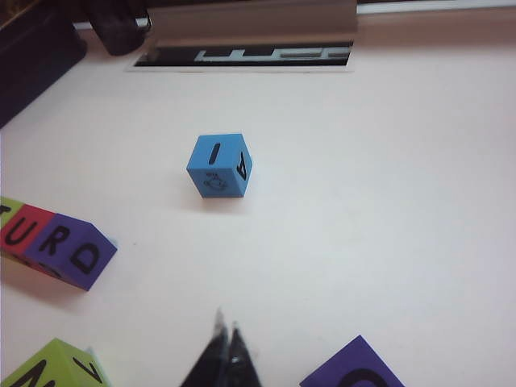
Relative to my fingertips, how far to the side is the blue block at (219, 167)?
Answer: left by 4.0 centimetres
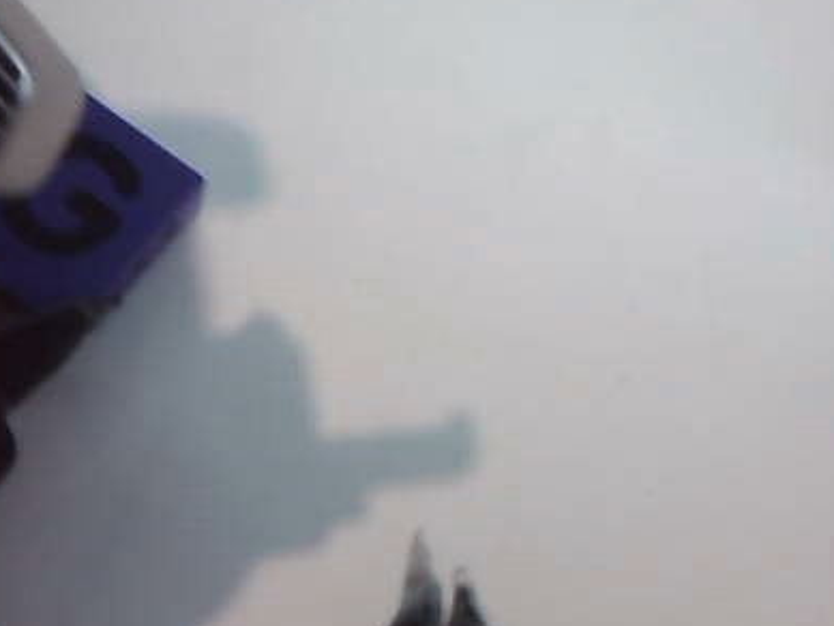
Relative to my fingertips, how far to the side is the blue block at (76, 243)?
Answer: left by 10.8 centimetres
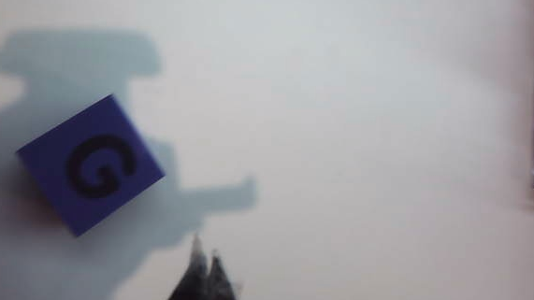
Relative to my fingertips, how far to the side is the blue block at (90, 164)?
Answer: left by 7.0 centimetres
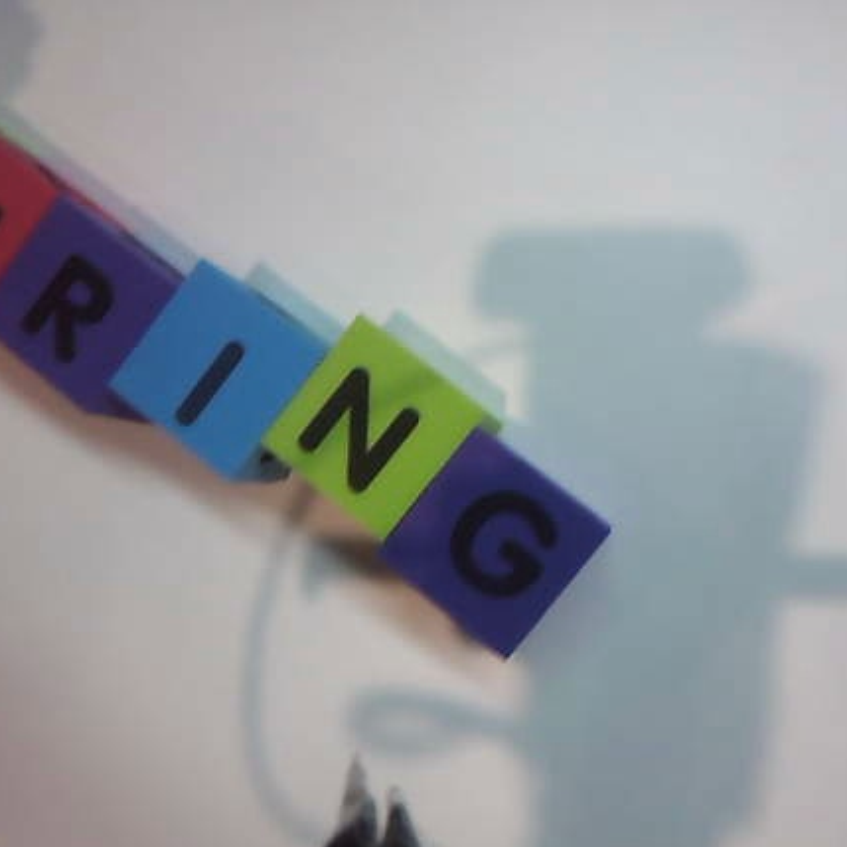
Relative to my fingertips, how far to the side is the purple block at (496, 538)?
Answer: right by 1.6 centimetres
